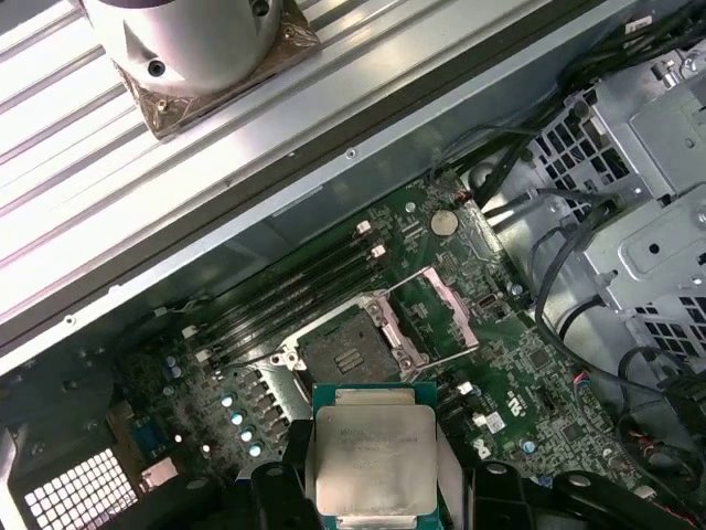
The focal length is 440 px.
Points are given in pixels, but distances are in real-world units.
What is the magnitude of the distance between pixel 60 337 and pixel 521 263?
11.96 inches

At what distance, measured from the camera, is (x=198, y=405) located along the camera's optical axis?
325 millimetres

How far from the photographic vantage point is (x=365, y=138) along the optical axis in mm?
186

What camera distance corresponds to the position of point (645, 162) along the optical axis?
252mm

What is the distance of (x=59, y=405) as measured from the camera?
232 millimetres

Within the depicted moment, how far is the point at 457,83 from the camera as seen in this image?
7.34 inches

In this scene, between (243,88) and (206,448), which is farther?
(243,88)

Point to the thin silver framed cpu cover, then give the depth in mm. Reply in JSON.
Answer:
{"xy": [432, 315], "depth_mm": 327}

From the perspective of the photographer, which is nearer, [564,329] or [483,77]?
[483,77]

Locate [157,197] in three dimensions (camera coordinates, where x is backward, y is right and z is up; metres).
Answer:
(-0.363, -0.161, 0.061)

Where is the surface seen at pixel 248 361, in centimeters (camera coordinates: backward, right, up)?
(-32.2, -7.5, -6.7)

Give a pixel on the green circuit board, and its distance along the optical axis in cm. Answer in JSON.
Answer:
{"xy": [519, 377], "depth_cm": 32.3}

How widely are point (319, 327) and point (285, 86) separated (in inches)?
8.01

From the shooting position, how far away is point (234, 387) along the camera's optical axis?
0.33 m

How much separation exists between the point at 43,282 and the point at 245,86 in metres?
0.23

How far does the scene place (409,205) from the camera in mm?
332

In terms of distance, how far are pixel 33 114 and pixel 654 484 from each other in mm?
577

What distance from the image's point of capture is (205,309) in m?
0.33

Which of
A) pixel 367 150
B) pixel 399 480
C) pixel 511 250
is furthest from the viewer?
pixel 511 250
